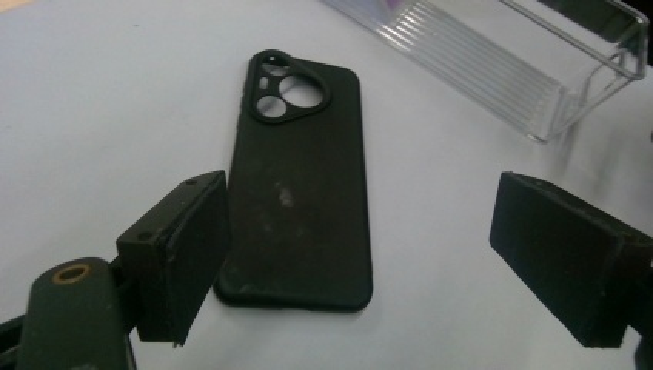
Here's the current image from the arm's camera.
Query: Tell me the distance from the viewpoint to the phone at x=301, y=178. Reply in plain English.
Result: Depth: 18.6 centimetres.
Query: Camera distance of the surface at x=445, y=330? Reply in plain English.
Result: Approximately 17.4 centimetres.
Query: Work out how far the surface at x=43, y=117 is from the phone at x=301, y=178. Reply in plain English.
Result: roughly 14.2 centimetres
Query: I need to know which is nearer the camera, the surface at x=390, y=193 or the surface at x=365, y=307. Reply in plain English.
Result: The surface at x=365, y=307 is in front.
